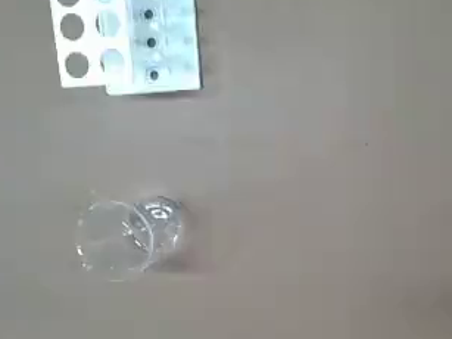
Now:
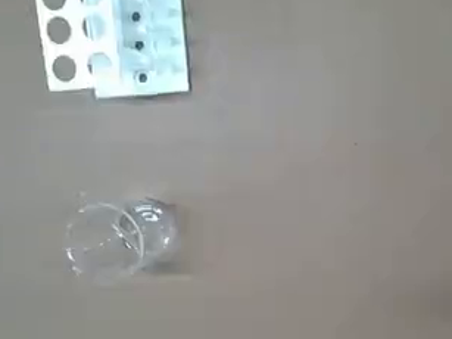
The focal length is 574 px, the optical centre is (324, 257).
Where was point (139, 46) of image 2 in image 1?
[151, 43]
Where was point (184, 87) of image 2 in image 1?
[196, 85]
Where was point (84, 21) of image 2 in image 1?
[97, 18]
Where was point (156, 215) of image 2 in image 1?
[166, 213]
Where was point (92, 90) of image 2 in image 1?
[103, 87]
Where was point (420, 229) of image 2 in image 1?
[430, 230]
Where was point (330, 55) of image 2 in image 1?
[342, 54]
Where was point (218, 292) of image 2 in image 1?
[227, 291]
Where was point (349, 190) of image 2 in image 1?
[359, 190]
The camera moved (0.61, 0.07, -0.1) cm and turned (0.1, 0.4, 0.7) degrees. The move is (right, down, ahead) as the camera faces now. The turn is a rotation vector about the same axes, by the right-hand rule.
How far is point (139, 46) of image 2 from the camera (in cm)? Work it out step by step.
Same point in image 1: (151, 43)
Lens distortion: small
Corrected for the turn = (151, 43) rotated by (-0.1, -0.4, -0.7) degrees = (144, 46)
Shift in x = 144 - 139 = 5 px, too small to triangulate
Depth ≈ 58.9 cm
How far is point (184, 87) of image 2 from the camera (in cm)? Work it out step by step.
Same point in image 1: (196, 85)
Lens distortion: small
Corrected for the turn = (196, 85) rotated by (-0.1, -0.4, -0.7) degrees = (190, 87)
Shift in x = 190 - 184 = 6 px, too small to triangulate
Depth ≈ 59.1 cm
